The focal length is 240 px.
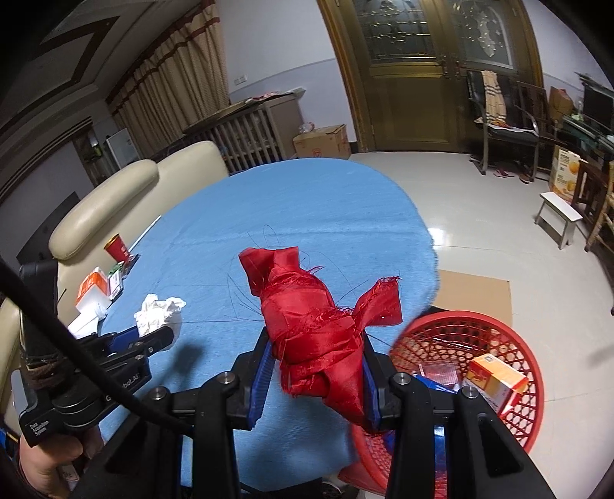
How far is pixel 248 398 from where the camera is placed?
0.219ft

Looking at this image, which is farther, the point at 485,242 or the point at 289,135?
the point at 289,135

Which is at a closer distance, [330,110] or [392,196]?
[392,196]

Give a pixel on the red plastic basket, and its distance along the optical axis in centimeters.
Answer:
(480, 326), 24.0 centimeters

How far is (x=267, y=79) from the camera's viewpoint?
1954 mm

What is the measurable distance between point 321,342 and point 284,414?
0.14 m

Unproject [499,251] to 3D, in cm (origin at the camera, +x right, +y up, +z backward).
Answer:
(99.5, 9.5, -94.5)

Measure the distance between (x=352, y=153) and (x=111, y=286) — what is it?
2.57 metres

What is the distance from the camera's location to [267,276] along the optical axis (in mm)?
131

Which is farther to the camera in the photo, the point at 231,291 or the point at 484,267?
the point at 484,267

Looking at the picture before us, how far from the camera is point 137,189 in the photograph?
0.64m

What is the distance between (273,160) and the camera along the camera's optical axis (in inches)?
81.46

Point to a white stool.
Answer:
(562, 212)

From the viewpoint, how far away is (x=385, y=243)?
313 millimetres

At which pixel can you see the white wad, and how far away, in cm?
[157, 311], 20.3 cm

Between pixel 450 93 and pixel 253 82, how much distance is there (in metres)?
2.12

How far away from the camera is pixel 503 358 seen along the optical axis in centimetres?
21.9

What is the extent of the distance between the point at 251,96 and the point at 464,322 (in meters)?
2.96

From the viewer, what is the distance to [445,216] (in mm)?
1253

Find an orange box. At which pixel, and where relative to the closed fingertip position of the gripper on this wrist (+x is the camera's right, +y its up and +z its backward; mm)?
(499, 380), offset (209, -86, -47)

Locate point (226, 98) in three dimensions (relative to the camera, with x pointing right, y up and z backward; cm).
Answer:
(-102.7, 210.5, -221.2)
